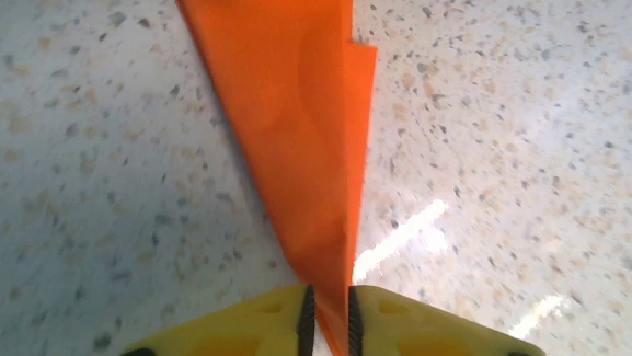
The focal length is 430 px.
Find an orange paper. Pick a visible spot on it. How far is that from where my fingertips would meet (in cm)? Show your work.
Where the fingertips would meet: at (331, 306), depth ≈ 9.3 cm
Orange paper: at (289, 76), depth ≈ 10.6 cm
Ahead = object depth - fingertip depth = 10.6 - 9.3 = 1.3 cm
Right of the fingertips ≈ -1.0 cm
Down from the fingertips ≈ -5.2 cm
Straight-line distance = sqrt(ahead^2 + right^2 + down^2) = sqrt(1.3^2 + (-1.0)^2 + (-5.2)^2) = 5.5 cm
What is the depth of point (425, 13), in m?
0.121
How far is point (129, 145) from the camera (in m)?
0.097
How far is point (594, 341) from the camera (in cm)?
14.4
